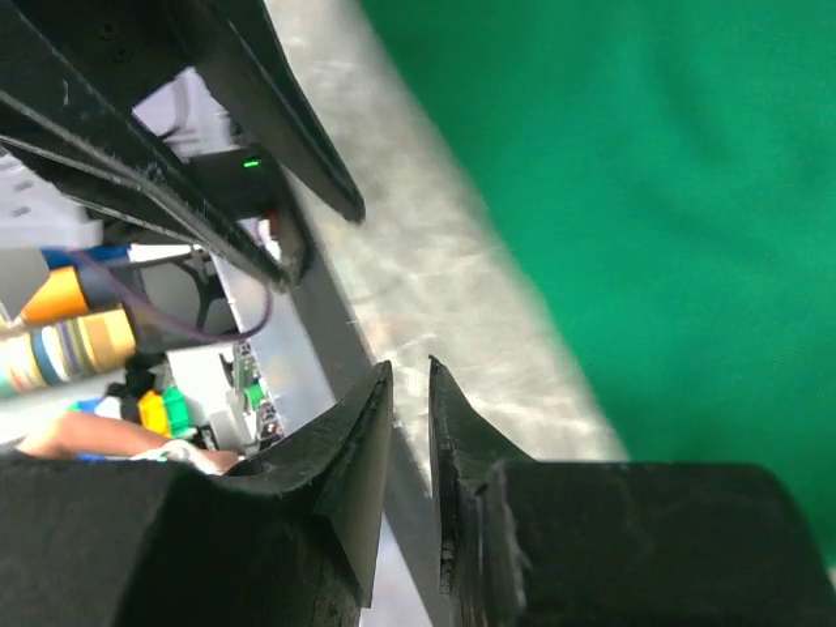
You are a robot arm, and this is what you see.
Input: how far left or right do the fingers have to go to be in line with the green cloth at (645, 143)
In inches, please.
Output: 2.6 inches right.
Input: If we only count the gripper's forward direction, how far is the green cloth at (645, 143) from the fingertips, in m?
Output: 0.049 metres.
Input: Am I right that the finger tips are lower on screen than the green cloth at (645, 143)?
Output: Yes.
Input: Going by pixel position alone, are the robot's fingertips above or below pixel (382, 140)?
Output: Below.
